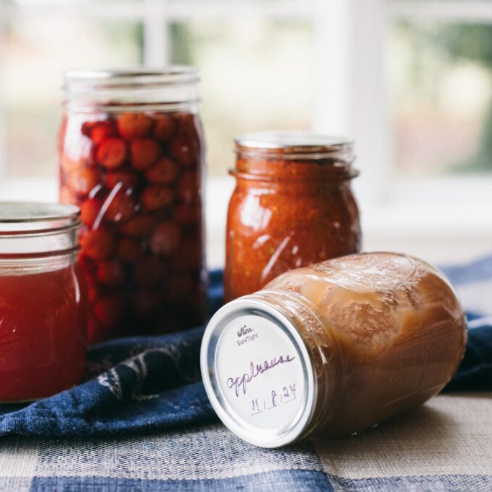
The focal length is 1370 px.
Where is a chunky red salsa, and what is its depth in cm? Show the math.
Pixel: (287, 215)
Edges: (225, 300), (340, 158)
Size in pixels = sqrt((340 - 225)^2 + (300 - 158)^2) = 183 px
Real size ≈ 10.4 cm
Depth = focal length * real size / size in pixels = 1370 * 10.4 / 183 = 77.9 cm
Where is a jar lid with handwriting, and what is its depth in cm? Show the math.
Pixel: (258, 373)
Edges: (233, 301), (283, 444)
Size in pixels = sqrt((283 - 233)^2 + (444 - 301)^2) = 151 px
Real size ≈ 7.5 cm
Depth = focal length * real size / size in pixels = 1370 * 7.5 / 151 = 68.0 cm
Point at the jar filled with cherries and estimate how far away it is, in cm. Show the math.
Pixel: (137, 195)
Edges: (126, 71), (148, 333)
Size in pixels = sqrt((148 - 126)^2 + (333 - 71)^2) = 263 px
Real size ≈ 15.5 cm
Depth = focal length * real size / size in pixels = 1370 * 15.5 / 263 = 80.7 cm
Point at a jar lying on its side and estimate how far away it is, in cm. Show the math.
Pixel: (333, 348)
Edges: (205, 388), (462, 308)
Size in pixels = sqrt((462 - 205)^2 + (388 - 308)^2) = 269 px
Real size ≈ 13.5 cm
Depth = focal length * real size / size in pixels = 1370 * 13.5 / 269 = 68.8 cm
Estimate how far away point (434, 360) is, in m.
0.717
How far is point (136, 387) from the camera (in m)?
0.758
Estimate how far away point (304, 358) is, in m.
0.656
